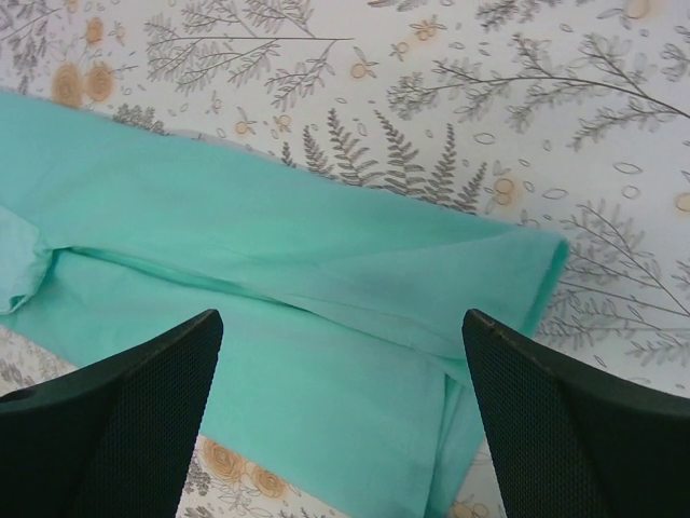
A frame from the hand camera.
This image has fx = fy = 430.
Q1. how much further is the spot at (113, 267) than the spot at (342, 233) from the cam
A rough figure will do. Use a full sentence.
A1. Depth-wise, the spot at (113, 267) exceeds the spot at (342, 233) by 0.08 metres.

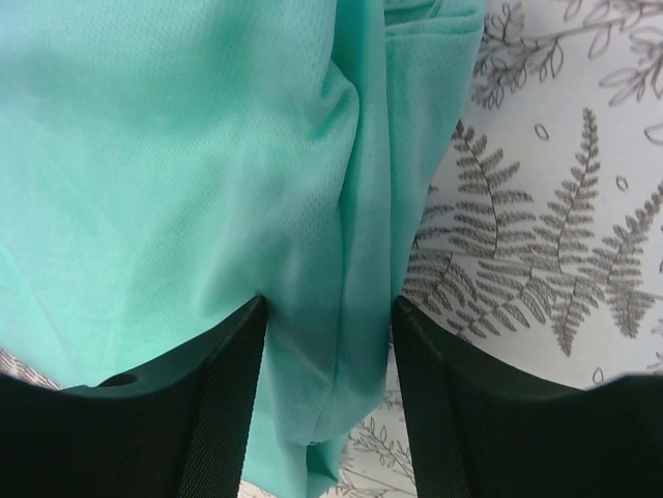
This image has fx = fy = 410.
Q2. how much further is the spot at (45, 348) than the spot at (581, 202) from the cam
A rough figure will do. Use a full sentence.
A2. Depth-wise, the spot at (45, 348) exceeds the spot at (581, 202) by 0.11 metres.

